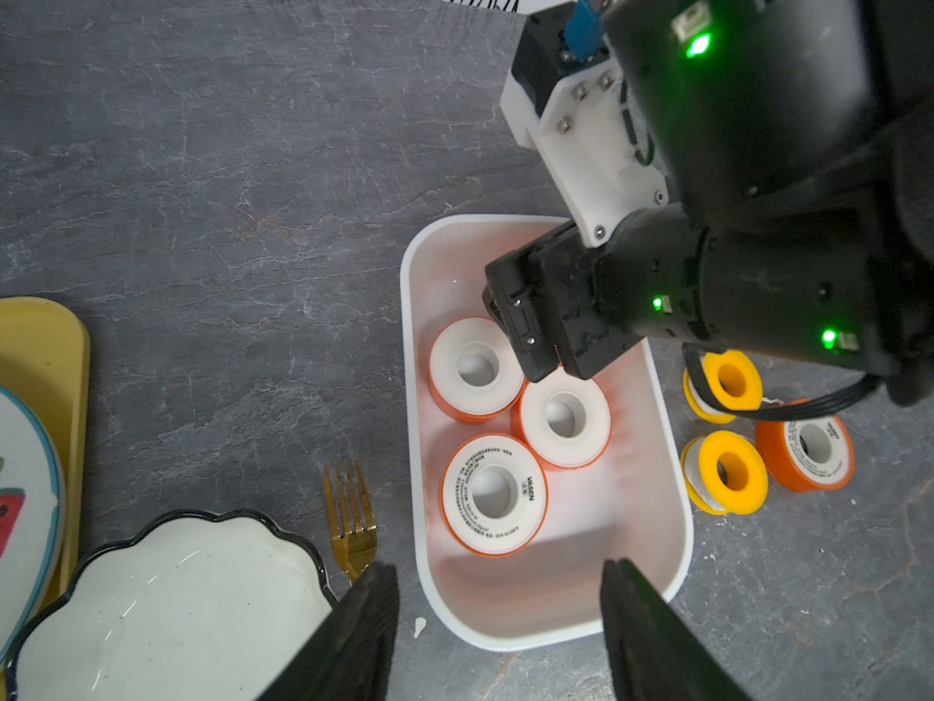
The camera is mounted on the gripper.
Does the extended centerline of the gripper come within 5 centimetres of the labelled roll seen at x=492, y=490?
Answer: No.
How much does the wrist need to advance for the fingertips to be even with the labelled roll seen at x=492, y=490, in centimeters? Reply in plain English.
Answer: Around 12.9 centimetres to go.
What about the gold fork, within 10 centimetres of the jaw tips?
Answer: No.
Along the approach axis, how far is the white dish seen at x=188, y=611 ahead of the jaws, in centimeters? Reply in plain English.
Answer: Still 7.0 centimetres.
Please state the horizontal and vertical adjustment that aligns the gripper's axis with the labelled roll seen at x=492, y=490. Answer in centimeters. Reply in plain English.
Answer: The gripper should go 0.4 centimetres left and 10.3 centimetres down.
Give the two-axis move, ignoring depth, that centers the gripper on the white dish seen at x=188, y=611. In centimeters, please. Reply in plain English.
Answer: Approximately 17.1 centimetres left and 12.8 centimetres down.
